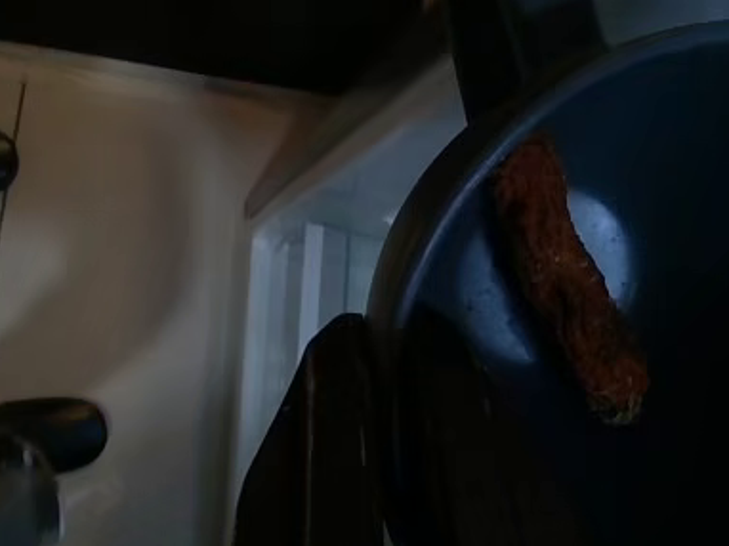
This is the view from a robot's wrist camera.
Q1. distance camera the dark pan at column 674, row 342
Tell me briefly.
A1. The z-distance from the camera to the dark pan at column 674, row 342 is 0.158 meters.

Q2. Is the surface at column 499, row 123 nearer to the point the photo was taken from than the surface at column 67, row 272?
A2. yes

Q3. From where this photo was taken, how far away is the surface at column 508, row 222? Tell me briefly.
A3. From the viewpoint of this photo, the surface at column 508, row 222 is 0.134 meters away.

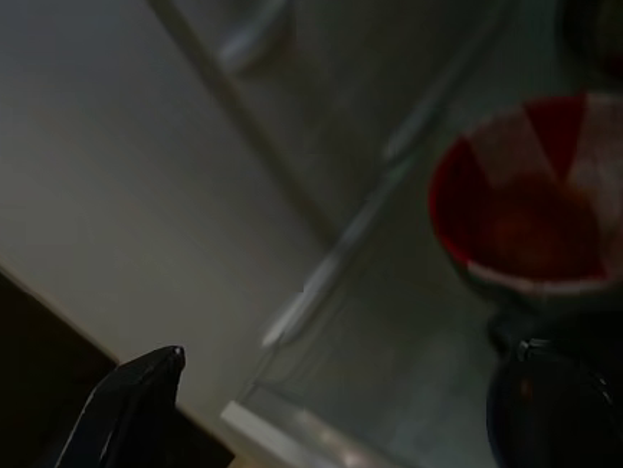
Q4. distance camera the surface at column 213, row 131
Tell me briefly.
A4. The z-distance from the camera to the surface at column 213, row 131 is 0.295 meters.

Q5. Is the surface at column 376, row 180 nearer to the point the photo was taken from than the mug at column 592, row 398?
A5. no

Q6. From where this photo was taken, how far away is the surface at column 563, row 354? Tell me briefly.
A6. From the viewpoint of this photo, the surface at column 563, row 354 is 0.094 meters away.

